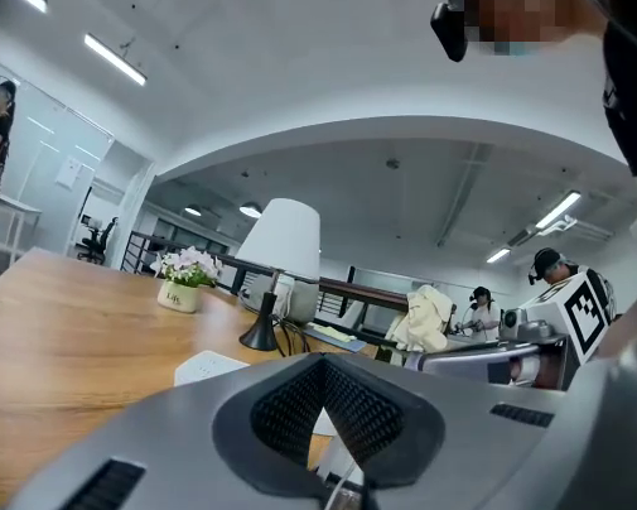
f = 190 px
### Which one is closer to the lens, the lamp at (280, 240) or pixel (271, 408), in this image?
pixel (271, 408)

